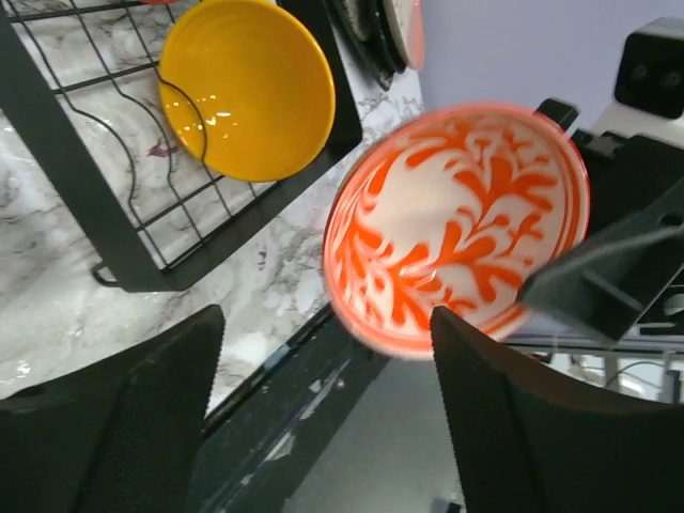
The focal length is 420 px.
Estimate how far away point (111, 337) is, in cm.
27.8
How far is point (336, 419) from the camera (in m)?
0.49
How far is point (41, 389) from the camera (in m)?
0.08
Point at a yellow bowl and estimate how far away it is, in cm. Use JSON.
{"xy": [249, 87], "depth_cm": 30.3}
